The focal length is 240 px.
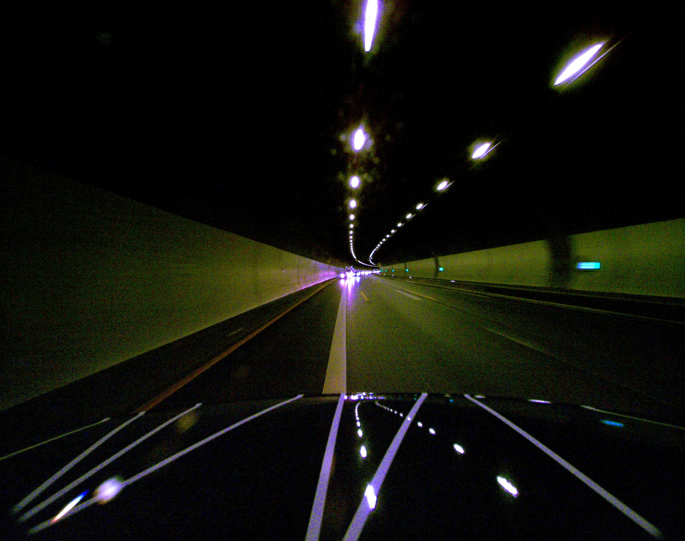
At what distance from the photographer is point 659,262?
31.6 ft

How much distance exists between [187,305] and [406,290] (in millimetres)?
16073

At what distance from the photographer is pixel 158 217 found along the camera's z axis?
5.20 m

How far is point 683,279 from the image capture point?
894 centimetres

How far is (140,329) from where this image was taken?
4828mm

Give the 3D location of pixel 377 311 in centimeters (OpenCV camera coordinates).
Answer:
(137, 158, 984)

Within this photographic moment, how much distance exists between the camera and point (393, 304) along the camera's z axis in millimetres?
11715

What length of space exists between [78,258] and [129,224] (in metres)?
1.05

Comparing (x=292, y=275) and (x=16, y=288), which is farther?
(x=292, y=275)

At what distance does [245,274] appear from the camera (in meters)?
10.2

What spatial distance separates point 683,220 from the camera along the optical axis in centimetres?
874

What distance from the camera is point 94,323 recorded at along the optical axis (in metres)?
4.04

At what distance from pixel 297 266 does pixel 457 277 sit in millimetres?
18058

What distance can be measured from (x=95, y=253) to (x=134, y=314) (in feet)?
4.44

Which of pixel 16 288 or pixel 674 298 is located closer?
pixel 16 288

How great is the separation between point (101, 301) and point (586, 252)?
18839mm

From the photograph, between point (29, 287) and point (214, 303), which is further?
point (214, 303)

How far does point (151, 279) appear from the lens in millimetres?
5275

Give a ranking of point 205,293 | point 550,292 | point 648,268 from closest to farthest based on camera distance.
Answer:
point 205,293 → point 648,268 → point 550,292

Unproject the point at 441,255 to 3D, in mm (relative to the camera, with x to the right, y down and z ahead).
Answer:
(12741, -2240, 31247)

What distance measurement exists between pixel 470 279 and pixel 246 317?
22465 mm

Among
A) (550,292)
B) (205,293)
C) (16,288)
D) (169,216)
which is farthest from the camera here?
(550,292)

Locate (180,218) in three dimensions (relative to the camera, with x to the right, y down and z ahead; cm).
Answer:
(-396, -133, 582)
